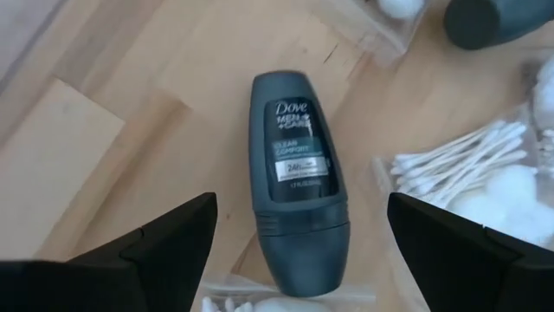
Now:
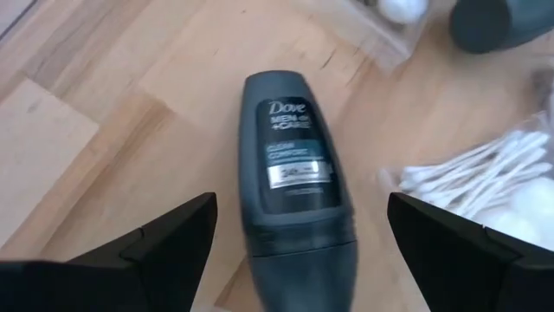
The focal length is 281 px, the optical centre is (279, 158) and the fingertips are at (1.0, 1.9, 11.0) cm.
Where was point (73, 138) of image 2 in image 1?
[101, 134]
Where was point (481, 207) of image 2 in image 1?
[460, 190]
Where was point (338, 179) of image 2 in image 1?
[335, 171]
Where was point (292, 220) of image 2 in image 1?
[295, 208]
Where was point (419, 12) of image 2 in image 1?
[415, 10]
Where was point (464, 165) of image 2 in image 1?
[449, 153]
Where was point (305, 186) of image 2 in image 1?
[306, 179]
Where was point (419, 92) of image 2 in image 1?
[414, 84]
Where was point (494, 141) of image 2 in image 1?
[479, 130]
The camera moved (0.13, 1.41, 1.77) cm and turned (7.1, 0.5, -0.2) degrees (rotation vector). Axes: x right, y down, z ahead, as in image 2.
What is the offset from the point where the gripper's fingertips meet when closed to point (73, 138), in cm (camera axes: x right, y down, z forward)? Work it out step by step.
In image 1: (101, 134)
Lens distortion: small
Without the rotation = (101, 134) rotated by (-7.1, -0.5, 0.2) degrees = (98, 168)
Disparity in y = 168 - 138 = 30 px
Pixels from centre = 168 - 158 = 10 px
Depth = (focal length × move down - pixels from centre × move ahead) / disparity = (281 × 1.41 - 10 × 1.77) / 30 = (396.21 - 17.7) / 30 = 378.51 / 30 = 12.6 cm
Right of the camera ≈ -9.4 cm
Down from the camera ≈ -0.9 cm
Offset = (right, down, depth) - fingertips = (-9.4, -0.9, 12.6) - (1.0, 1.9, 11.0) = (-10.4, -2.8, 1.6) cm
Between the fingers? no
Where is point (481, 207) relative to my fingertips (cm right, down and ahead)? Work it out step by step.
In image 1: (460, 190)
Lens distortion: small
Without the rotation = (460, 190) rotated by (-7.1, -0.5, 0.2) degrees = (460, 226)
Disparity in x = 460 - 481 = -21 px
Pixels from centre = 460 - 279 = 181 px
Depth = (focal length × move right - pixels from centre × move ahead) / disparity = (281 × 0.13 - 181 × 1.77) / (-21) = (36.53 - 320.37) / (-21) = -283.84 / (-21) = 13.5 cm
Right of the camera ≈ 9.9 cm
Down from the camera ≈ 2.4 cm
Offset = (right, down, depth) - fingertips = (9.9, 2.4, 13.5) - (1.0, 1.9, 11.0) = (8.9, 0.5, 2.5) cm
Between the fingers? no
